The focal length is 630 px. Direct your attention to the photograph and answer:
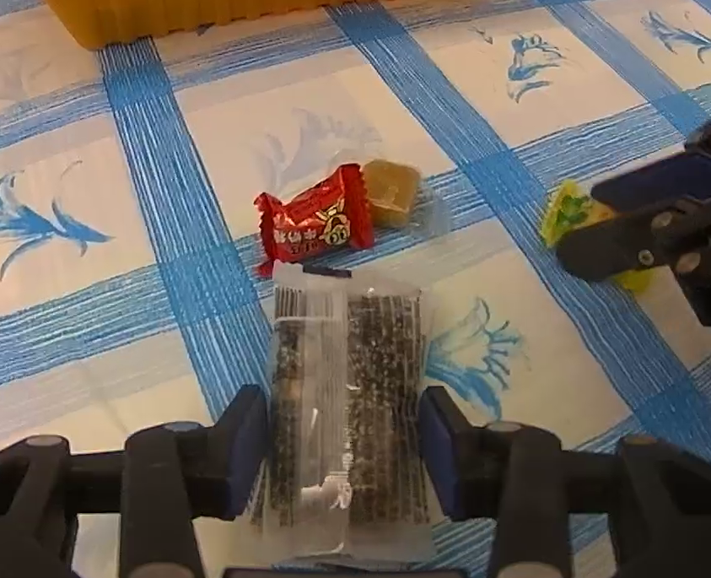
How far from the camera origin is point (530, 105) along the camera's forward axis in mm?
264

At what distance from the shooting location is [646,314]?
207mm

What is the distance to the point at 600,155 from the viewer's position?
0.250 m

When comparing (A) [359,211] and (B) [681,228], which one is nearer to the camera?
(B) [681,228]

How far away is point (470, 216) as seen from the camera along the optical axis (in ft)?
0.744

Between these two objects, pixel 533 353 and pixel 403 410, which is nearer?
pixel 403 410

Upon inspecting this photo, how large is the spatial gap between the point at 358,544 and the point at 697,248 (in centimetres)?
11.6

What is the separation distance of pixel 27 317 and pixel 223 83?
0.433ft

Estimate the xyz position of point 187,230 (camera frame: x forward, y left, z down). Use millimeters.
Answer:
(216, 59, -20)

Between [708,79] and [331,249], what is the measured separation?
0.241m

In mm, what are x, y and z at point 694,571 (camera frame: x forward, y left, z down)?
(58, -38, 32)

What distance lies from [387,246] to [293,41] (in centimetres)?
12.5

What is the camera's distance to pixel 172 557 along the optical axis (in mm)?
66

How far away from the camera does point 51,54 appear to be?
26.8 centimetres

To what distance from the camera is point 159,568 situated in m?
0.064

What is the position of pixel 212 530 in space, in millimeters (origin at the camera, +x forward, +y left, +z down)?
(153, 37, 63)

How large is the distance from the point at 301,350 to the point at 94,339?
0.075 metres

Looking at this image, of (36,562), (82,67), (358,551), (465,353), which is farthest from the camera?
(82,67)

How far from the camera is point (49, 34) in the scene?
0.905 feet

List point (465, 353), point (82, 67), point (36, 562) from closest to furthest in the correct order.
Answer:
point (36, 562), point (465, 353), point (82, 67)

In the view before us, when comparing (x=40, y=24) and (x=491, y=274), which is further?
(x=40, y=24)

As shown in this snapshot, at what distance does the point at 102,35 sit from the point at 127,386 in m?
0.175

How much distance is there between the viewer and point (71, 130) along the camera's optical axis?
24.0cm
